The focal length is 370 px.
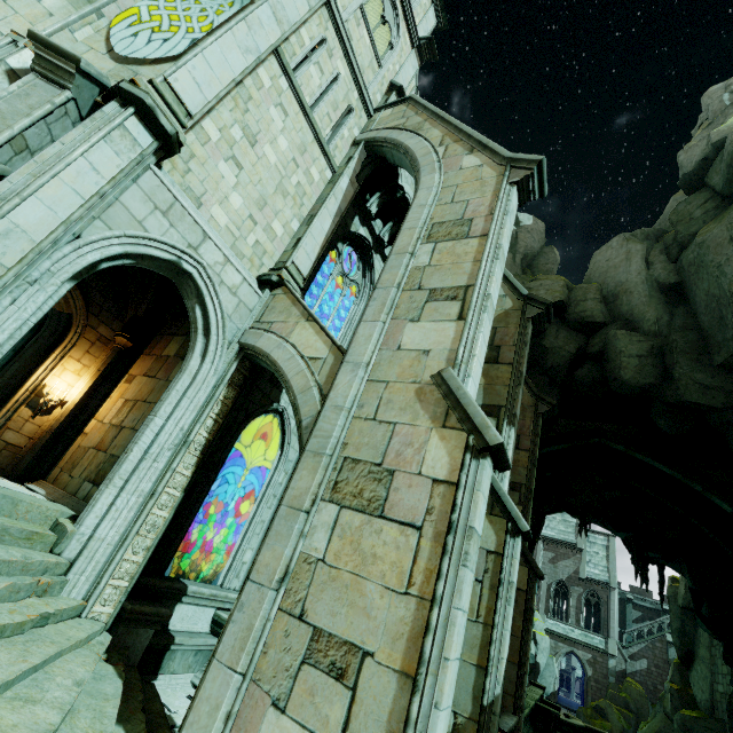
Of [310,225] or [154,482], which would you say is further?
[310,225]

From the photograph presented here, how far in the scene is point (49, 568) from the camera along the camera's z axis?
550 centimetres

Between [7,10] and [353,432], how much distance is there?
46.6 feet

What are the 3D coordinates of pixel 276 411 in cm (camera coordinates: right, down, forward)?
(-249, 125, 1016)

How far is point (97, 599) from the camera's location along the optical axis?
5.88 meters

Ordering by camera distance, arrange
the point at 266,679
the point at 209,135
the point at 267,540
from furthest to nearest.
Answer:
the point at 209,135 > the point at 267,540 > the point at 266,679

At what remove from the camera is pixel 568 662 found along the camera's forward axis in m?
57.5

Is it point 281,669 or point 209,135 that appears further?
point 209,135

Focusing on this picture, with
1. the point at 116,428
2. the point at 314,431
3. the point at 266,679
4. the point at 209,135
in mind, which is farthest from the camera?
the point at 116,428

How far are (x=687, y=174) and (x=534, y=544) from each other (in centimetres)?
2108

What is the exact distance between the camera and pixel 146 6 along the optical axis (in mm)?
7234

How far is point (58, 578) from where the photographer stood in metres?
5.59

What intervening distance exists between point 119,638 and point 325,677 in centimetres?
462

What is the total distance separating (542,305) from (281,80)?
30.6 ft

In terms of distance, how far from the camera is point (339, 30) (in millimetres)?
11414

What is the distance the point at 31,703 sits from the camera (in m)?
3.62

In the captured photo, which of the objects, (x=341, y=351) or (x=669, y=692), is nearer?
(x=341, y=351)

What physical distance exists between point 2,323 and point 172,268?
9.14 ft

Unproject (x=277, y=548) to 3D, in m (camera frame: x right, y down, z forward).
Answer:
(-1.17, 2.40, 4.85)

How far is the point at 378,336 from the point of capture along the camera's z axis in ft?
21.3

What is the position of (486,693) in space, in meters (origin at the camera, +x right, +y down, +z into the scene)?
(2.08, 5.67, 6.36)

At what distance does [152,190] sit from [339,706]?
7.97 m

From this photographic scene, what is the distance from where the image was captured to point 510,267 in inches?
784
